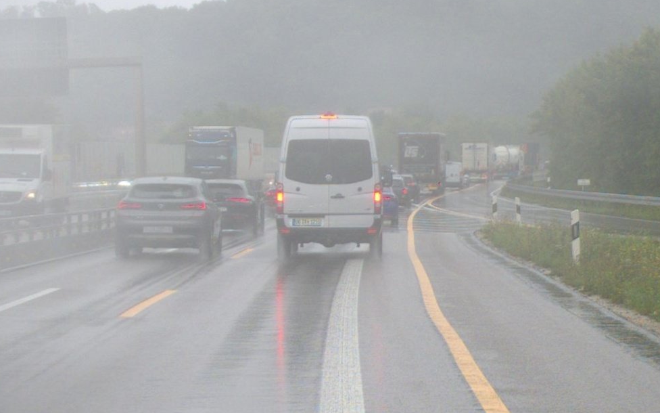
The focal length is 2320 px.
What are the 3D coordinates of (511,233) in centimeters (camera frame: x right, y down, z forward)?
(437, 66, 5573)

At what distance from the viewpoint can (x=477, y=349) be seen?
20089 mm

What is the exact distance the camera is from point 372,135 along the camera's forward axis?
138 ft

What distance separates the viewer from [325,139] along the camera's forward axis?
41833 millimetres

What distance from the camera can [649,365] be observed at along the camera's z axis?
18685 millimetres

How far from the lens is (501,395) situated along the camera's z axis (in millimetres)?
16232

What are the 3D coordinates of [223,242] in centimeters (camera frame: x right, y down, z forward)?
(-194, 66, 4233)

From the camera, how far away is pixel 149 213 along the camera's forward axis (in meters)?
42.1

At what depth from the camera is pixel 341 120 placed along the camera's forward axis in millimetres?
42036

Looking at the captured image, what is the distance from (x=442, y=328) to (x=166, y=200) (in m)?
19.6

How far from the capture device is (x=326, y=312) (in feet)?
138

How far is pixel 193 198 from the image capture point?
139 feet

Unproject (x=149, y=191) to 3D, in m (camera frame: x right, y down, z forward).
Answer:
(-3.29, -0.27, 42.26)
